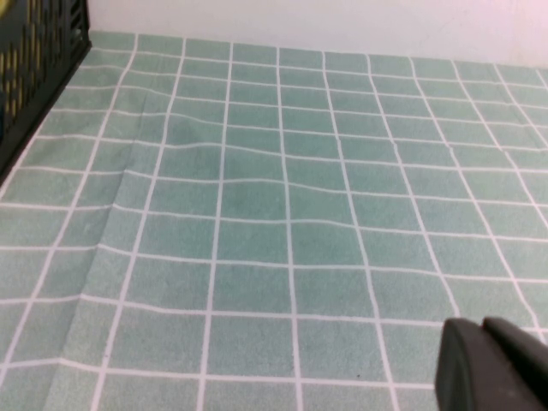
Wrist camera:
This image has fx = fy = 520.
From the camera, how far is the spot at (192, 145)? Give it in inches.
16.1 inches
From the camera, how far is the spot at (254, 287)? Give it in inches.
12.3 inches
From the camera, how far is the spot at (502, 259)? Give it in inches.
14.3 inches
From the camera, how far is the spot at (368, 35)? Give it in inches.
21.9 inches
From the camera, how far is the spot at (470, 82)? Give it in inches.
21.8 inches
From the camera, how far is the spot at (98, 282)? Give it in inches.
11.8 inches
